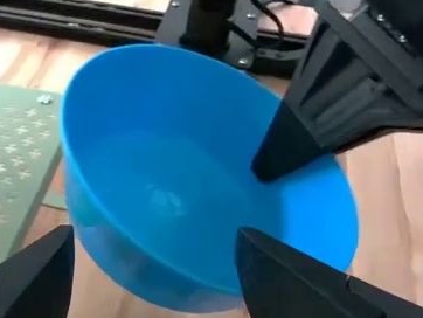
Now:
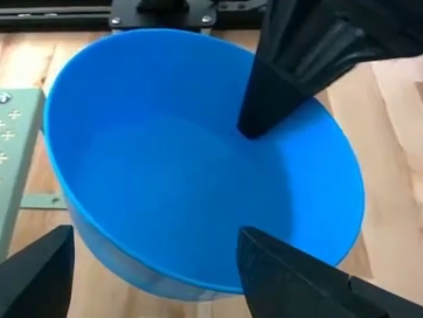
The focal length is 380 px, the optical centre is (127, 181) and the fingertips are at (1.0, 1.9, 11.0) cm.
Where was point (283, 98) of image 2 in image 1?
[300, 144]
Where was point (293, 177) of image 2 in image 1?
[295, 224]
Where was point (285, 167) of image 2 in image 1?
[286, 214]
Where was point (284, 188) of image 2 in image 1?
[285, 233]
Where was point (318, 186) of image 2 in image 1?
[315, 236]
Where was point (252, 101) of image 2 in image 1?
[270, 142]
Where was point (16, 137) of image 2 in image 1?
[52, 137]
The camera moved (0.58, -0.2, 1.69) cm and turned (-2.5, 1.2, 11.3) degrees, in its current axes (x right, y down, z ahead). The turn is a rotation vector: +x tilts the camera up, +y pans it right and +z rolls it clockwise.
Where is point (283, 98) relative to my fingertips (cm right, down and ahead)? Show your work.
Match in image 1: (300, 144)
Lens distortion: small
Without the rotation = (300, 144) rotated by (2.5, -1.2, -11.3) degrees = (280, 95)
Disparity in x = 280 - 283 = -3 px, too small to triangulate
Depth ≈ 15.0 cm
Right of the camera = (x - centre x) × depth / focal length = (283 - 127) × 15.0 / 380 = 6.2 cm
Down from the camera = (y - centre y) × depth / focal length = (98 - 181) × 15.0 / 380 = -3.3 cm
From the fingertips = (right, down, depth) - fingertips = (6.2, -3.3, 15.0) - (1.0, 1.9, 11.0) = (5.2, -5.2, 4.0) cm
Between the fingers? no
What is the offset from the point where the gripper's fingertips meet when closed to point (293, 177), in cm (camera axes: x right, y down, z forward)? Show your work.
Match in image 1: (295, 224)
Lens distortion: small
Without the rotation = (295, 224) rotated by (2.5, -1.2, -11.3) degrees = (289, 175)
Disparity in x = 289 - 293 = -4 px, too small to triangulate
Depth ≈ 15.7 cm
Right of the camera = (x - centre x) × depth / focal length = (293 - 127) × 15.7 / 380 = 6.9 cm
Down from the camera = (y - centre y) × depth / focal length = (177 - 181) × 15.7 / 380 = -0.2 cm
From the fingertips = (right, down, depth) - fingertips = (6.9, -0.2, 15.7) - (1.0, 1.9, 11.0) = (5.9, -2.1, 4.7) cm
Between the fingers? no
